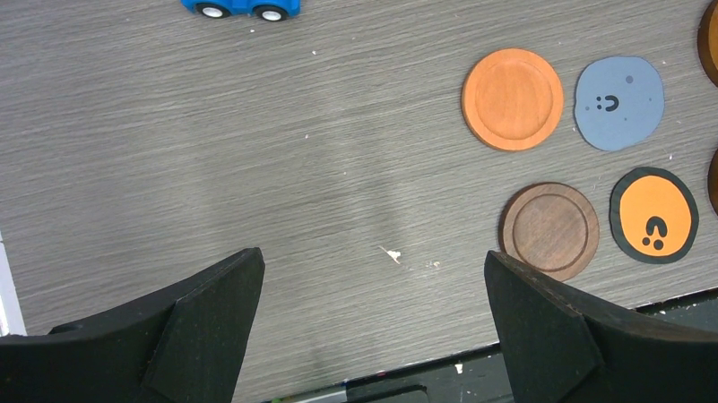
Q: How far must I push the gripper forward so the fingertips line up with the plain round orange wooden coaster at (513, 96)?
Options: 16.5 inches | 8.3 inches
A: 8.3 inches
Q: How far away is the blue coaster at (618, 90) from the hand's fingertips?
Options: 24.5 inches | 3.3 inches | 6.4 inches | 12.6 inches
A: 12.6 inches
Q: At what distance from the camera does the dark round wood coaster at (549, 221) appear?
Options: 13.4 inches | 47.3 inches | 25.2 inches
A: 13.4 inches
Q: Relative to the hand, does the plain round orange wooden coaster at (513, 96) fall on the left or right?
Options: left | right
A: right
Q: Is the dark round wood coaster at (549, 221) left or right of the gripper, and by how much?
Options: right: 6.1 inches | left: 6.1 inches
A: right: 6.1 inches
